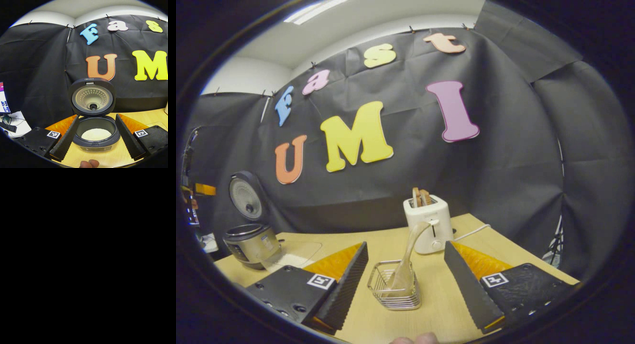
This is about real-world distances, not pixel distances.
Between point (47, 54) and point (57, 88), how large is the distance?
466 mm

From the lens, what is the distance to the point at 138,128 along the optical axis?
64mm

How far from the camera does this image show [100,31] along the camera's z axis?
0.618m

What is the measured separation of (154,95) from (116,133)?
51.6 centimetres

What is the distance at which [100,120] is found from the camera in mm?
344

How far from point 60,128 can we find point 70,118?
0.042 metres

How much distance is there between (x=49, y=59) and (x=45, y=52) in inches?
4.52

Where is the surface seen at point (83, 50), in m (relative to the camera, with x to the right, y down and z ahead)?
(-0.025, -0.434, 0.786)

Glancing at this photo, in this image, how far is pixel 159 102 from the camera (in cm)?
38.3

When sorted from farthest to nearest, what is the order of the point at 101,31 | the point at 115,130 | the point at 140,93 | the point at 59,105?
the point at 59,105
the point at 101,31
the point at 140,93
the point at 115,130

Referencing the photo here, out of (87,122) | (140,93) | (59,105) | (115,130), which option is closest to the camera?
(115,130)

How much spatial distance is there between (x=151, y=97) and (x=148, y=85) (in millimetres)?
128

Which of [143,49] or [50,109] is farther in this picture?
[50,109]

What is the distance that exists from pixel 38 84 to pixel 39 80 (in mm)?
48

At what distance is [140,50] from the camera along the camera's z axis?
42.1 cm

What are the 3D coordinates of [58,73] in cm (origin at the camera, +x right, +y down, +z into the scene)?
(-30.3, -13.3, 82.6)

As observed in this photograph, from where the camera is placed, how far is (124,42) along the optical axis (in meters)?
0.497

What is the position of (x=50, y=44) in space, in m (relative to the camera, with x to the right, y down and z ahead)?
(-0.433, -0.528, 0.711)

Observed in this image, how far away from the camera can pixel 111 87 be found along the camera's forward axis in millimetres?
287

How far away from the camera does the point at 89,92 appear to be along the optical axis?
32.9cm

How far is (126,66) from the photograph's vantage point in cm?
52.9

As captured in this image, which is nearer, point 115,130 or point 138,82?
point 115,130
